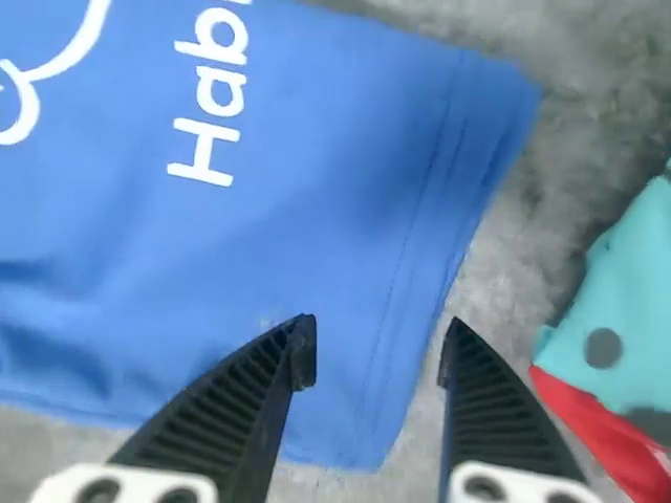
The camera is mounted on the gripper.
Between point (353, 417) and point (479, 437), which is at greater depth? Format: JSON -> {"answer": "point (353, 417)"}
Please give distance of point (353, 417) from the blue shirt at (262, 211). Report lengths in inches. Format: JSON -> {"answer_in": 3.5}
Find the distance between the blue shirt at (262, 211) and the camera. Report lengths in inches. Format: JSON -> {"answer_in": 6.3}
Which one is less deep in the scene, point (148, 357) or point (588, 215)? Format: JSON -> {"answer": "point (588, 215)"}
